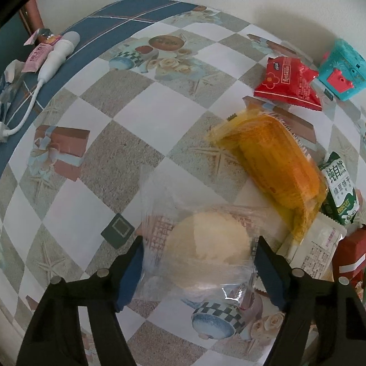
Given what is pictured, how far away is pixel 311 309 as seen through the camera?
0.129 feet

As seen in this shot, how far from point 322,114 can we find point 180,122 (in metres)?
0.19

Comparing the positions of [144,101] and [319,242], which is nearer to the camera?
[319,242]

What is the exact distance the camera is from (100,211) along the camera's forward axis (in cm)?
12.9

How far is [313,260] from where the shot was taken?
0.10m

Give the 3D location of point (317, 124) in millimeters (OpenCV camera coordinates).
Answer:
(161, -76, 155)

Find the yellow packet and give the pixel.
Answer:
(278, 166)

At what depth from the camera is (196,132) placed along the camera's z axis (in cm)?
14.6

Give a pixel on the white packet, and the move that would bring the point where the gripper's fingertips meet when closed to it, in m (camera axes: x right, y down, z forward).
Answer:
(317, 248), offset (0.099, 0.010, -0.025)

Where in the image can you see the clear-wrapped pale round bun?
(208, 248)

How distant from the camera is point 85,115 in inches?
5.86

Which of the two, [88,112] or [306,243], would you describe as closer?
[306,243]

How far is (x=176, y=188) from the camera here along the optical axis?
134 mm

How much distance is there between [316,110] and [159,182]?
168 mm

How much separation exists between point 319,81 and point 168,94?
247 millimetres

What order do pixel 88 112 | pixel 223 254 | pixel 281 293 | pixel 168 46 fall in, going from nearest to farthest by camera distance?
pixel 281 293
pixel 223 254
pixel 88 112
pixel 168 46

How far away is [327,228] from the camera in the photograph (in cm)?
10.6

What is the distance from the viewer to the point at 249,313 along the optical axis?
0.362ft

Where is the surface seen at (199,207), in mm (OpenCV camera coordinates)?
(12, 19, 131)

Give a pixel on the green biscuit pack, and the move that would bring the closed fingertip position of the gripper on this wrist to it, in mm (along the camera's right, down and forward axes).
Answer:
(340,188), offset (136, -40, -15)
